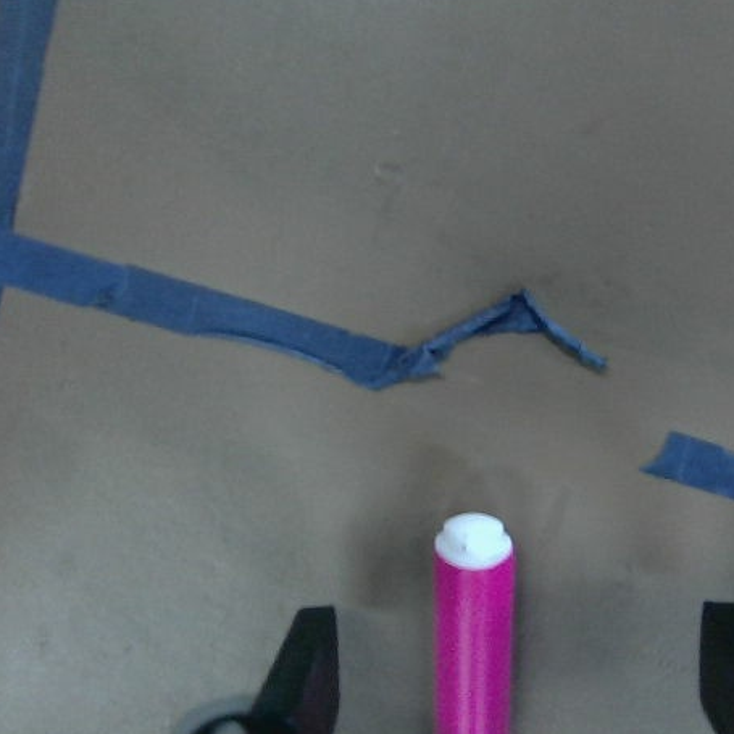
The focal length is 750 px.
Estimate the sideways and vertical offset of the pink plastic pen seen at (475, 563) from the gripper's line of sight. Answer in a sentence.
The gripper is lined up with the pink plastic pen once it moves 0.9 cm left and 2.4 cm up.

